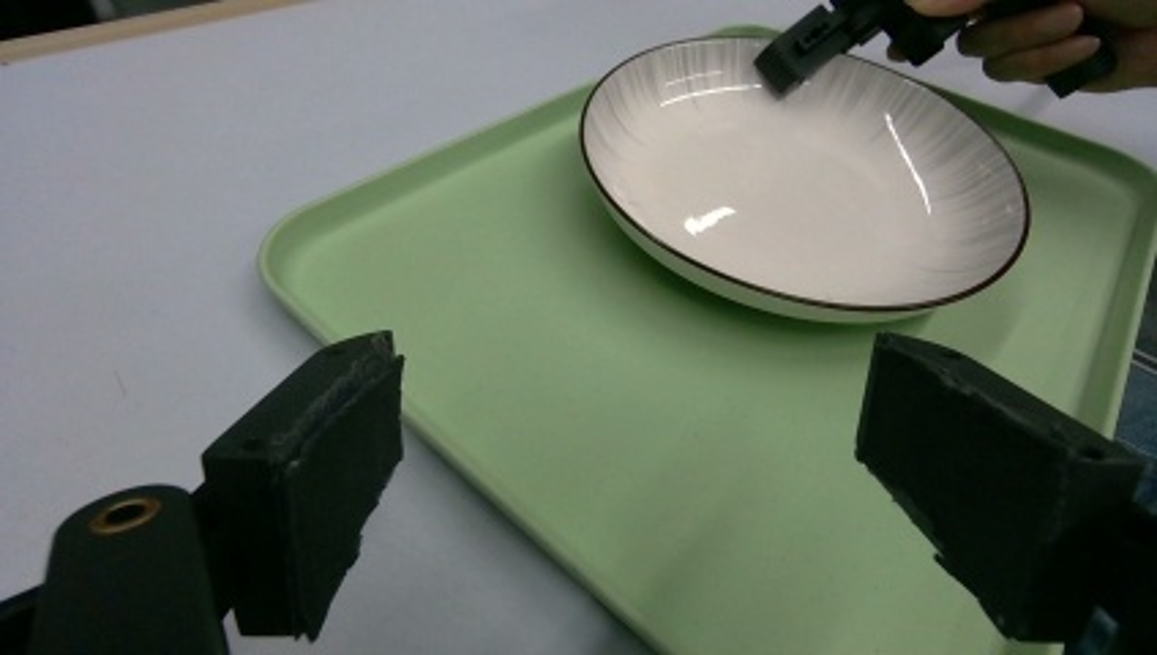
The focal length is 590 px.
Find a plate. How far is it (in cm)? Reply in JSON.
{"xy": [819, 176], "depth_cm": 29.4}
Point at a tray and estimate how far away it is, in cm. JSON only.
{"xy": [547, 397], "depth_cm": 20.3}
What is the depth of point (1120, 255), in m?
0.283
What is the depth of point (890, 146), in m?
0.295
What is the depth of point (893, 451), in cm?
8.8
